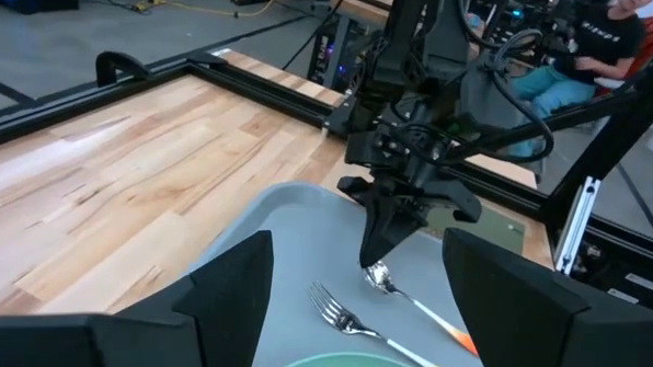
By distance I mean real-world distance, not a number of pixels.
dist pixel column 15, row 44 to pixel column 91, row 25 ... 0.664 m
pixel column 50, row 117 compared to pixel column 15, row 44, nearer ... pixel column 50, row 117
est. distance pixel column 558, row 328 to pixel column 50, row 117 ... 0.617 m
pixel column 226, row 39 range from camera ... 3.448 m
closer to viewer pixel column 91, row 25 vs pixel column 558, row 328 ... pixel column 558, row 328
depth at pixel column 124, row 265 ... 0.355 m
